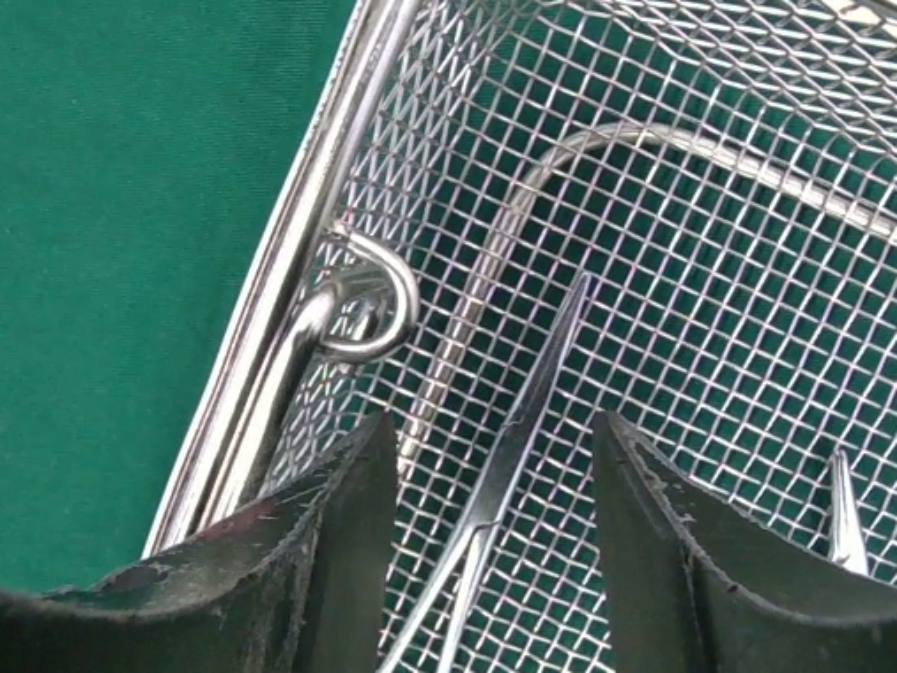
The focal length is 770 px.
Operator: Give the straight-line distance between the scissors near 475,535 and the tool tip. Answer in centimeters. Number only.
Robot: 3.8
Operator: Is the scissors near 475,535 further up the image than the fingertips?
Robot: no
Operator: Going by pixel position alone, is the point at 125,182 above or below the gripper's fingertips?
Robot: above
